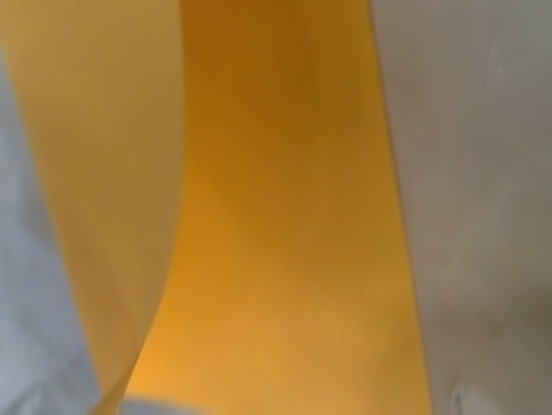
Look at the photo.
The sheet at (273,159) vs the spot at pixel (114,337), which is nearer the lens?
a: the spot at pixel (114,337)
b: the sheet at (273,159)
b

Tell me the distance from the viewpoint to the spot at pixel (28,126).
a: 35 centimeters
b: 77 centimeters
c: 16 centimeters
c

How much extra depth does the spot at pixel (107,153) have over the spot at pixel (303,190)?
4 centimeters

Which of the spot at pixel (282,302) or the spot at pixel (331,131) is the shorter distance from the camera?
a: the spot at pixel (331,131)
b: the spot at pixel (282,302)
a

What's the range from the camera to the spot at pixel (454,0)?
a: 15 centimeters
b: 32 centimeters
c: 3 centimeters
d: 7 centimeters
d

